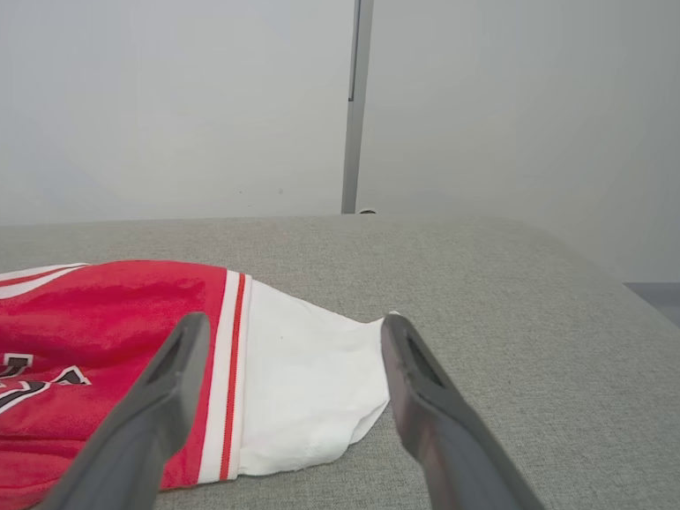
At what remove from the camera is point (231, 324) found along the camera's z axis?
0.23 m

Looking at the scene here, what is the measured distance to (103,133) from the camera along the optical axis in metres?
0.59

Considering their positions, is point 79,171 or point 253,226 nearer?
point 253,226

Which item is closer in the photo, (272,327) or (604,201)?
(272,327)

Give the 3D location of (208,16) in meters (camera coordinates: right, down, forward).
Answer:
(-0.172, -0.313, 0.544)

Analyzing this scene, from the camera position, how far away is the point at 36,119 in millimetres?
559

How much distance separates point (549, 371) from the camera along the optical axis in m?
0.28

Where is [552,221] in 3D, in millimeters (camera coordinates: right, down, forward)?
(378, -59, 822)

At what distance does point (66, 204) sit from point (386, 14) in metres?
0.55

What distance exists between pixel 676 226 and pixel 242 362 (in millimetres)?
942

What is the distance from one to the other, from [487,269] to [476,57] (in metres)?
0.41

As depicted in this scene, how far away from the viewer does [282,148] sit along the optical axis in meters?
0.66

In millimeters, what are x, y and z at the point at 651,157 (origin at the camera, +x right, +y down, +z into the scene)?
(526, -166, 784)

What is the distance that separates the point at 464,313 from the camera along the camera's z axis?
327mm

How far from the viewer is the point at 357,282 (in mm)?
351

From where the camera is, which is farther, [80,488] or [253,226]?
[253,226]

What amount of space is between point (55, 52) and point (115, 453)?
64.8cm

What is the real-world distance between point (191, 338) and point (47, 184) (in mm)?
672

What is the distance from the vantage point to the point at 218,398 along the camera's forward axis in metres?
0.21

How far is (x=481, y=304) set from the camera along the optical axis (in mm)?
341

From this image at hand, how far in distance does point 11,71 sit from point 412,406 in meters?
0.69

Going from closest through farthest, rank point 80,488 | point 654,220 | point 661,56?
point 80,488, point 661,56, point 654,220

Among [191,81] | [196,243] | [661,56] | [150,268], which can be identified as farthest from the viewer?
[661,56]
